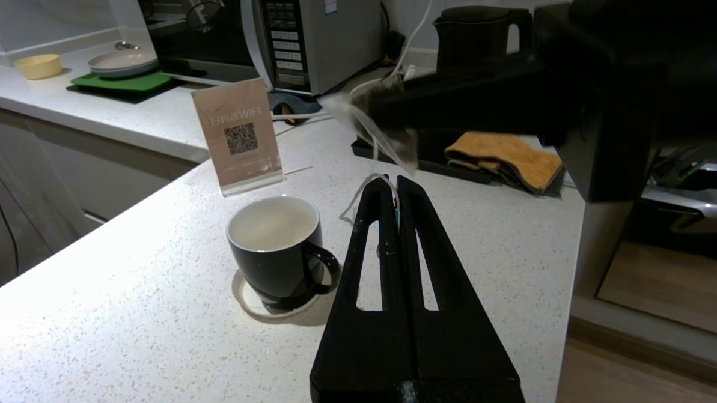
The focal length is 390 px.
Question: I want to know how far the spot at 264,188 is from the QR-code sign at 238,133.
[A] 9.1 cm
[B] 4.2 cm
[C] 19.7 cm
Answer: A

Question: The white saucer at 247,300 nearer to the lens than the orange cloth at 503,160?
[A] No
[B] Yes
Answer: B

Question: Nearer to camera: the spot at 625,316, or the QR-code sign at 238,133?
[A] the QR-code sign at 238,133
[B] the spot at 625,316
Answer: A

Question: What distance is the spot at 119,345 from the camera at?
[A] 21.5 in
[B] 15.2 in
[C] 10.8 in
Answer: B

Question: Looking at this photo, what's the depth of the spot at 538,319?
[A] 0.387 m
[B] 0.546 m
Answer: A

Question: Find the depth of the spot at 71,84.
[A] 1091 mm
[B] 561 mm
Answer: A

